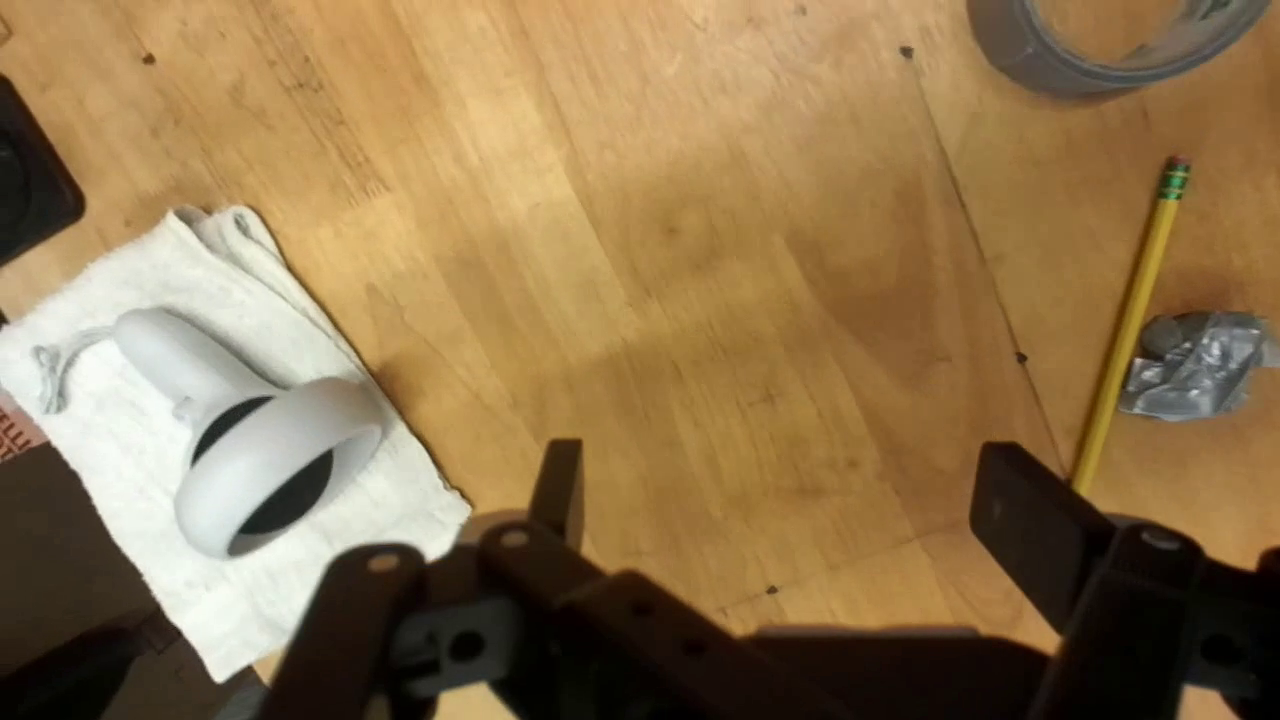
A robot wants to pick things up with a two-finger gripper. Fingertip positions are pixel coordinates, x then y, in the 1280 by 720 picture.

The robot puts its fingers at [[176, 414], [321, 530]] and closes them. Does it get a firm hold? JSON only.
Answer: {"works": true}

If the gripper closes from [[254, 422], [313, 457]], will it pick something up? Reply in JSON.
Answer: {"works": false, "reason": "too_narrow"}

